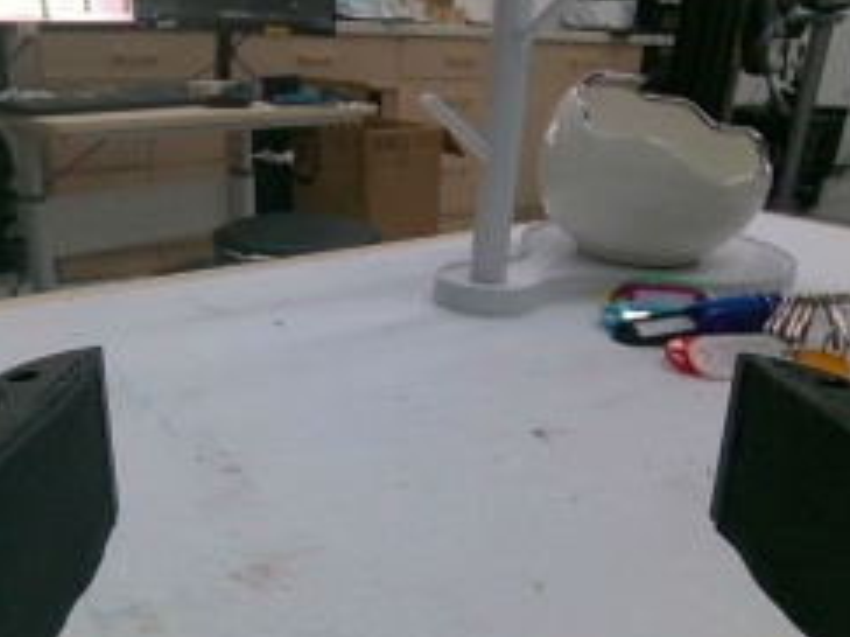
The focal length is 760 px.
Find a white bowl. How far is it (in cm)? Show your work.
Location: (655, 176)
Edge pixels: (546, 136), (743, 226)
Size in the image = √((743 − 546)² + (226 − 136)²) = 217 px
Real size ≈ 12.5 cm
Distance = focal length × real size ÷ size in the image = 760 × 12.5 ÷ 217 = 43.8 cm
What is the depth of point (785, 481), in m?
0.083
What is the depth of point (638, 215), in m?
0.432
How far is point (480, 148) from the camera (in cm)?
40.6
